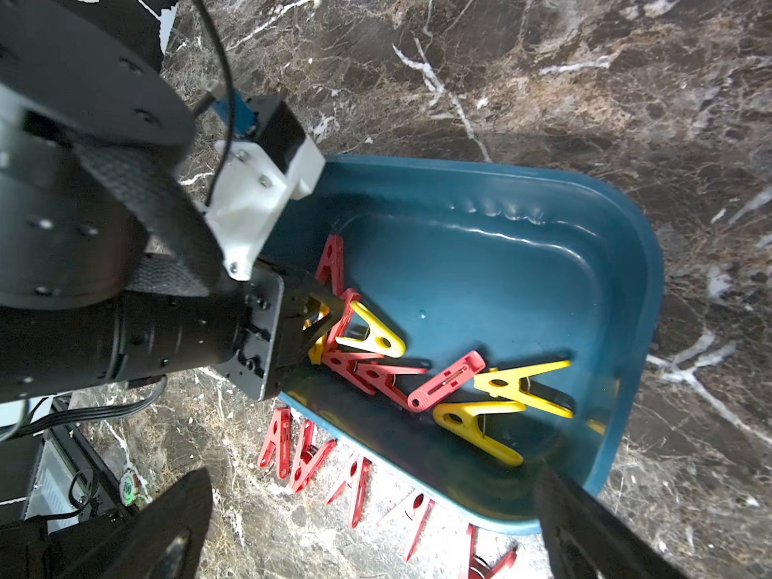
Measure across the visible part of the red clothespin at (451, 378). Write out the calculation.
Physical size ~ 5.7 cm
Opposite edges: (410, 407), (481, 358)
Apparent size = sqrt((481 - 410)**2 + (407 - 358)**2) = 86 px
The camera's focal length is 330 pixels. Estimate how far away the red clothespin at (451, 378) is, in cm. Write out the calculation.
Depth = focal length * physical size / apparent size = 330 * 5.7 / 86 = 21.9 cm
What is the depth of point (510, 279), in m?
0.222
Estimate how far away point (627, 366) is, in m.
0.135
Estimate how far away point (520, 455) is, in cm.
20.1
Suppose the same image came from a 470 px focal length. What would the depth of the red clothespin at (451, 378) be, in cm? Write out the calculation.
Depth = focal length * physical size / apparent size = 470 * 5.7 / 86 = 31.2 cm
